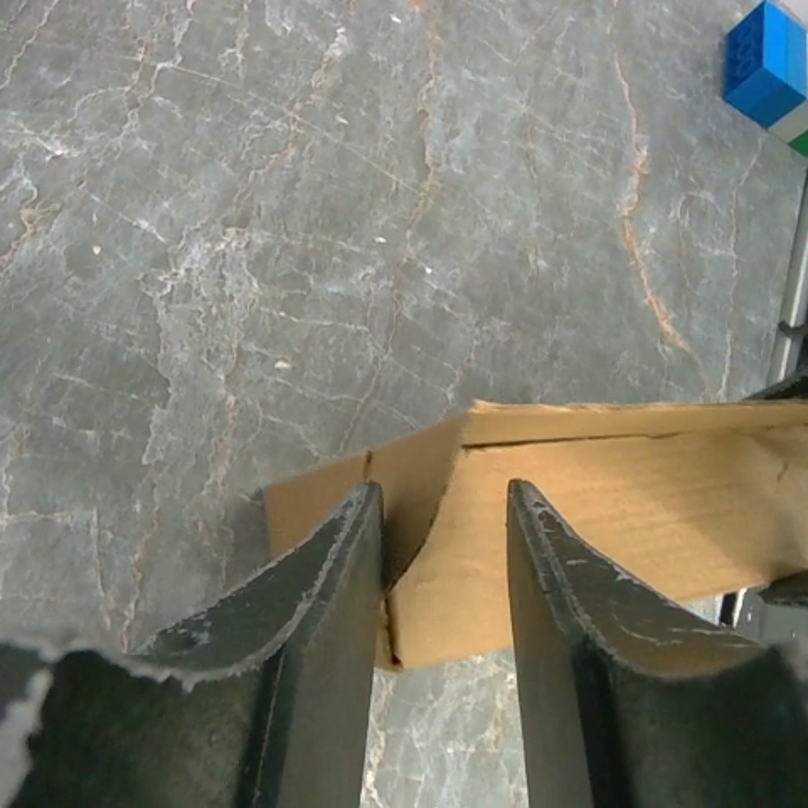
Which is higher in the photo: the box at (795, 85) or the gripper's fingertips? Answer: The box at (795, 85) is higher in the photo.
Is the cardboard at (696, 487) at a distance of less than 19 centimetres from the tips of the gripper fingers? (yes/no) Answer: Yes.
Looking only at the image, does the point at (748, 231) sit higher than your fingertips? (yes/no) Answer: Yes.
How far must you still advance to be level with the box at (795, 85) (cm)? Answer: Roughly 35.3 centimetres.
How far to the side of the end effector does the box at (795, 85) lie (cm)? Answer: It comes to 21.5 centimetres right.
